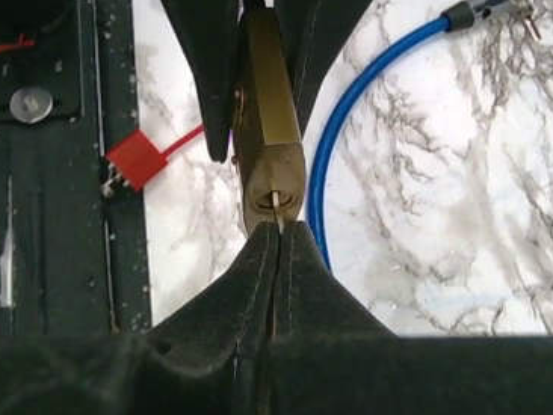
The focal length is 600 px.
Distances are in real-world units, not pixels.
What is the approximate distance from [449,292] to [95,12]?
1.168 feet

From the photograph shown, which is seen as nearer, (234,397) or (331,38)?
(234,397)

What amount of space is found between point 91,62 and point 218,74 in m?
0.344

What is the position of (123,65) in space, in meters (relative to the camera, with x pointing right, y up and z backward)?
(-0.122, 0.113, -0.470)

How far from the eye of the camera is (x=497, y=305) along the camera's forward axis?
1.409 feet

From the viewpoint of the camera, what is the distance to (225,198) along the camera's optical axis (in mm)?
438

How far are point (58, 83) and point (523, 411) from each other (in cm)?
46.7

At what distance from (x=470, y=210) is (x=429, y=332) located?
0.329 ft

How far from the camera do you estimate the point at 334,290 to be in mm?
98

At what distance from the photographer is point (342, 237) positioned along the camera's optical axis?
43.7 centimetres

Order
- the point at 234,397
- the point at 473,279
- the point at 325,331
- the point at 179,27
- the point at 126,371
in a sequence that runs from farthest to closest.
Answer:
the point at 473,279, the point at 179,27, the point at 325,331, the point at 234,397, the point at 126,371

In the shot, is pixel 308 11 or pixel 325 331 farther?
pixel 308 11

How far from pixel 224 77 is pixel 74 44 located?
13.80 inches

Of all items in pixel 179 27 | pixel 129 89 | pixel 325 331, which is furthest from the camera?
pixel 129 89

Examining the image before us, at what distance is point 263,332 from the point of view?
86 mm

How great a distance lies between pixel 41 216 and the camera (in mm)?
425

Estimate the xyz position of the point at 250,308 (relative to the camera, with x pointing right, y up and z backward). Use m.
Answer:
(-0.004, -0.015, -0.091)

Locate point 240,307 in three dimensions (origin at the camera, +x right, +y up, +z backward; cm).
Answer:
(-0.5, -1.5, -9.2)

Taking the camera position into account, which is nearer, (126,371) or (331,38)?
(126,371)

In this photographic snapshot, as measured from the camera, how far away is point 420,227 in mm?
444

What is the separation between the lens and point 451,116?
0.476m

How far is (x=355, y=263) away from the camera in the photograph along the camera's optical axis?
0.431 metres
